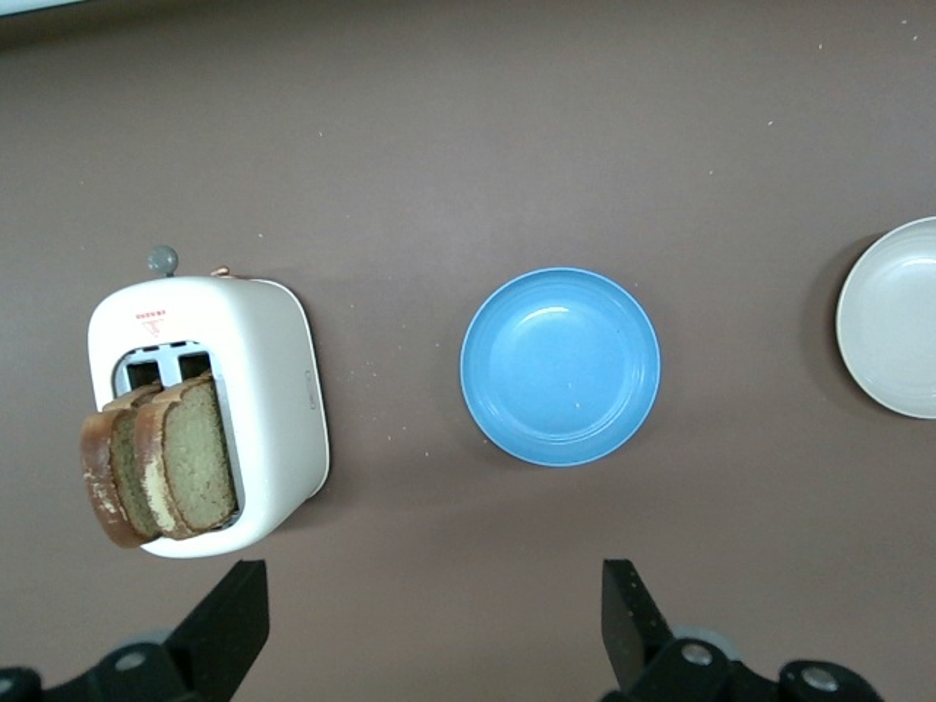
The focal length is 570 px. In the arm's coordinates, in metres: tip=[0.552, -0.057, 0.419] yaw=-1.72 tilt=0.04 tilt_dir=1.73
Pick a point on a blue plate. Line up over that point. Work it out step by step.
Blue plate: at (560, 350)
Spot straight below the gripper: (479, 376)
Error right in the image ≈ 0.083 m
Error up in the image ≈ 0.025 m
Image right, in the arm's axes = (cos(yaw), sin(yaw)) = (cos(-1.72), sin(-1.72)) = (-0.149, -0.989)
Image up, in the arm's axes = (-sin(yaw), cos(yaw)) = (0.989, -0.149)
Move = error right × image right + error up × image up = 0.083 × (-0.149, -0.989) + 0.025 × (0.989, -0.149) = (0.012, -0.086) m
New position = tip + move = (0.552, -0.057) + (0.012, -0.086) = (0.564, -0.143) m
Length of the move = √(0.012² + (-0.086)²) = 0.087 m
Already lined up (within 0.02 m)? 0.087 ≥ 0.02, so no
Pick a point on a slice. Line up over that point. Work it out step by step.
Slice: at (183, 467)
Spot straight below the gripper: (479, 376)
Error right in the image ≈ -0.205 m
Error up in the image ≈ -0.035 m
Image right, in the arm's axes = (cos(yaw), sin(yaw)) = (cos(-1.72), sin(-1.72)) = (-0.149, -0.989)
Image up, in the arm's axes = (-sin(yaw), cos(yaw)) = (0.989, -0.149)
Move = error right × image right + error up × image up = -0.205 × (-0.149, -0.989) + (-0.035) × (0.989, -0.149) = (-0.004, 0.208) m
New position = tip + move = (0.552, -0.057) + (-0.004, 0.208) = (0.548, 0.151) m
Length of the move = √((-0.004)² + 0.208²) = 0.208 m
Already lined up (within 0.02 m)? 0.208 ≥ 0.02, so no
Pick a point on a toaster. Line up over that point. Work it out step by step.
Toaster: at (167, 329)
Spot straight below the gripper: (479, 376)
Error right in the image ≈ -0.236 m
Error up in the image ≈ 0.062 m
Image right, in the arm's axes = (cos(yaw), sin(yaw)) = (cos(-1.72), sin(-1.72)) = (-0.149, -0.989)
Image up, in the arm's axes = (-sin(yaw), cos(yaw)) = (0.989, -0.149)
Move = error right × image right + error up × image up = -0.236 × (-0.149, -0.989) + 0.062 × (0.989, -0.149) = (0.096, 0.224) m
New position = tip + move = (0.552, -0.057) + (0.096, 0.224) = (0.648, 0.167) m
Length of the move = √(0.096² + 0.224²) = 0.244 m
Already lined up (within 0.02 m)? 0.244 ≥ 0.02, so no
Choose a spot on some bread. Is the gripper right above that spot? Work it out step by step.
Bread: at (108, 461)
Spot straight below the gripper: (479, 376)
Error right in the image ≈ -0.241 m
Error up in the image ≈ -0.022 m
Image right, in the arm's axes = (cos(yaw), sin(yaw)) = (cos(-1.72), sin(-1.72)) = (-0.149, -0.989)
Image up, in the arm's axes = (-sin(yaw), cos(yaw)) = (0.989, -0.149)
Move = error right × image right + error up × image up = -0.241 × (-0.149, -0.989) + (-0.022) × (0.989, -0.149) = (0.014, 0.242) m
New position = tip + move = (0.552, -0.057) + (0.014, 0.242) = (0.566, 0.185) m
Length of the move = √(0.014² + 0.242²) = 0.242 m
Lined up (within 0.02 m)? 0.242 ≥ 0.02, so no
